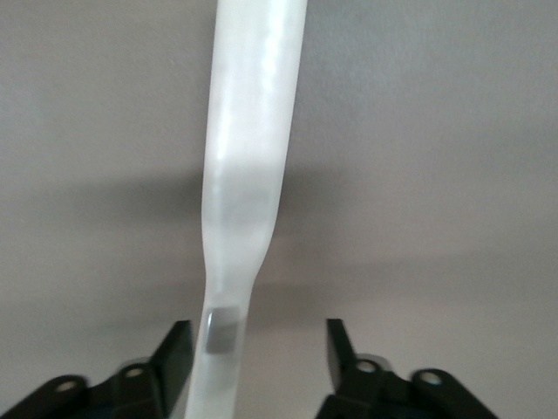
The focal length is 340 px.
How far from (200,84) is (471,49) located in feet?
0.507

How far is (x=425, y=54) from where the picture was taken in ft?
0.617

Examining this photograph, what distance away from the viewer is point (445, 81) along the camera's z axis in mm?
192

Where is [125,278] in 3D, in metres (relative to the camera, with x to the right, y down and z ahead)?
(-0.107, 0.047, 0.231)

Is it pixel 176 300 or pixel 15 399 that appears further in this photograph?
pixel 15 399

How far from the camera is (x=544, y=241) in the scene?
216mm

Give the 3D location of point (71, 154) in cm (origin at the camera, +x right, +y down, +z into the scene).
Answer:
(-13.1, -3.5, 20.9)

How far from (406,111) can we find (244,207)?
110 millimetres

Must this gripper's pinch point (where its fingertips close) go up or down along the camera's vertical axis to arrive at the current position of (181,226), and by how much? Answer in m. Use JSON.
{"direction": "up", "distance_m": 0.050}

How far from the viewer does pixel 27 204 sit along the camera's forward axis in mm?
218

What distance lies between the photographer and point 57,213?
0.219 metres

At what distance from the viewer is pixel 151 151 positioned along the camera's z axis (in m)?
0.207

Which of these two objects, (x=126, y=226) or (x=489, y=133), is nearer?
(x=489, y=133)

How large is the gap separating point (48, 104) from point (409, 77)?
214 millimetres

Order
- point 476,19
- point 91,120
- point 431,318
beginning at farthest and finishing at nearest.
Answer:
point 431,318, point 91,120, point 476,19

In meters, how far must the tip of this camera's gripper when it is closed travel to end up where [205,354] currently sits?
0.038

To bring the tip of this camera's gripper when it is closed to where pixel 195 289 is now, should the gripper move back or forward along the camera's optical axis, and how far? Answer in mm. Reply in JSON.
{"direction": "forward", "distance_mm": 68}

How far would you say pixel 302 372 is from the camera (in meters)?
0.247

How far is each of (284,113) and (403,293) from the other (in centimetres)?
14.5

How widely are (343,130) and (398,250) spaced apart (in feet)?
0.283

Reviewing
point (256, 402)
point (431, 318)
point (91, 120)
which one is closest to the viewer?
point (91, 120)

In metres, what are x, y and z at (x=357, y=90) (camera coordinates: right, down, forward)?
(0.044, -0.069, 0.194)

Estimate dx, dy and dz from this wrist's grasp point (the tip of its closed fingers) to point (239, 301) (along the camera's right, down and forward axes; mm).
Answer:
(-13, -9, 26)

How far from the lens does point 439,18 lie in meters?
0.183

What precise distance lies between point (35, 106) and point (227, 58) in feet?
0.424

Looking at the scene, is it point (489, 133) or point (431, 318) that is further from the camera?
point (431, 318)

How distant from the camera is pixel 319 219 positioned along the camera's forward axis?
0.216 m
